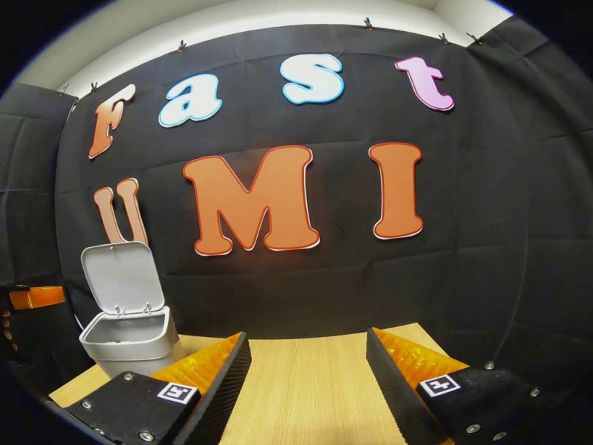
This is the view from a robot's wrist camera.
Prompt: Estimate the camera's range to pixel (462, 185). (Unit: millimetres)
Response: Roughly 612 mm

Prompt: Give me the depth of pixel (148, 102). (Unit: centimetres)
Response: Roughly 56.4 cm

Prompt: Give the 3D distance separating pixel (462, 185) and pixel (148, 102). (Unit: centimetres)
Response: Roughly 109.3 cm

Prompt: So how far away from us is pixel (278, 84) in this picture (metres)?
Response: Roughly 0.593 m

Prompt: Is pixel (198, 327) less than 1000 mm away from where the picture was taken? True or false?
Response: True

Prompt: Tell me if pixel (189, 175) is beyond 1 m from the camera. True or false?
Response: False

